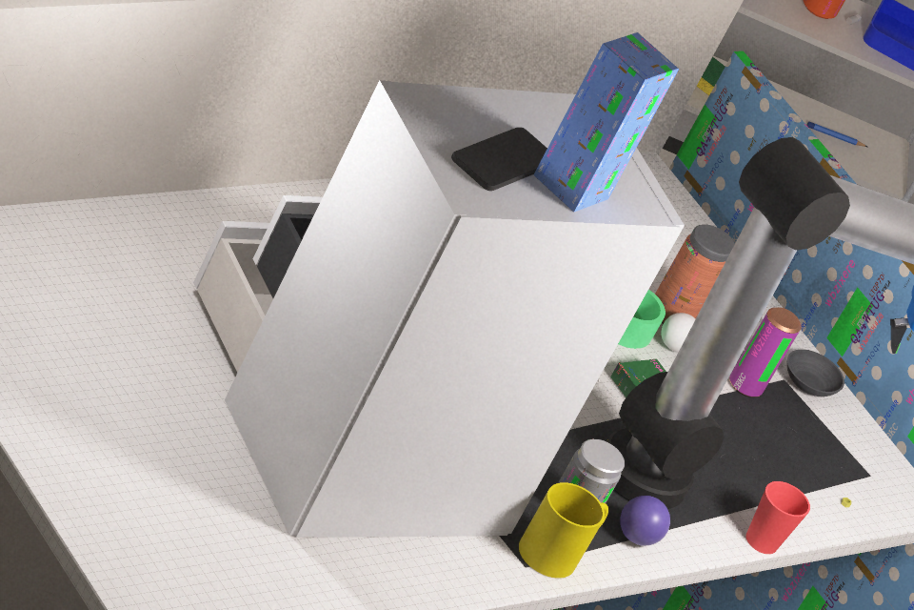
<question>Camera distance of the cup located at (x=777, y=517), in meters? Leave out the unit.</question>
<answer>5.08</answer>
<question>How far away from the viewer does the point at (x=551, y=574) sit, in meters? Leave out the unit.</question>
<answer>4.90</answer>
<question>What's farther from the viewpoint: the box located at (x=606, y=121) or the can located at (x=764, y=352)?</question>
<answer>can</answer>
<question>At what distance from the camera does the point at (x=508, y=457) appear, in meters? Leave out the unit.</question>
<answer>4.82</answer>
<question>how far away is the point at (x=249, y=355) from the camera in this shot
(Unit: meters) Leave out the unit.</question>
<answer>4.86</answer>
<question>What is the depth value of the mug located at (x=562, y=530), in meters? Leave out the unit.</question>
<answer>4.86</answer>
